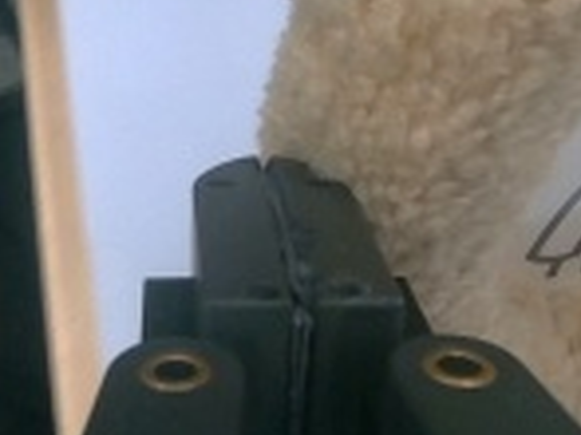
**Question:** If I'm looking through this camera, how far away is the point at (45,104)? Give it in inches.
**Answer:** That's 7.7 inches.

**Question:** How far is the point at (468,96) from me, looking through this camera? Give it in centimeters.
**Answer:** Roughly 10.1 centimeters.

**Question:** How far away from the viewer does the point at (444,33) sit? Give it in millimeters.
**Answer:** 97 millimeters from the camera.

